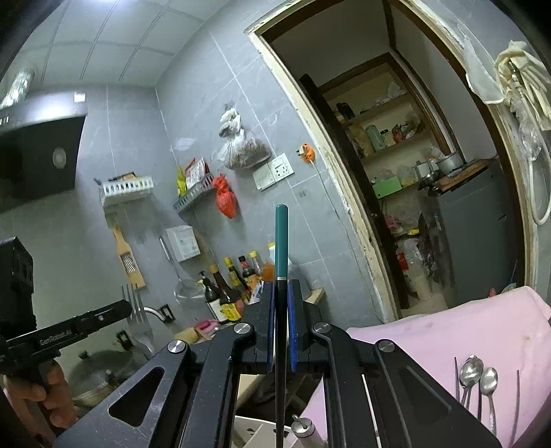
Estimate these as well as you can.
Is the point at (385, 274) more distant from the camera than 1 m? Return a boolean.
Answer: false
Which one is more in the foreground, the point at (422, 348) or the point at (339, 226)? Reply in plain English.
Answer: The point at (422, 348) is closest.
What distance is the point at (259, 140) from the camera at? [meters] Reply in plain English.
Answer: That's 0.747 m.
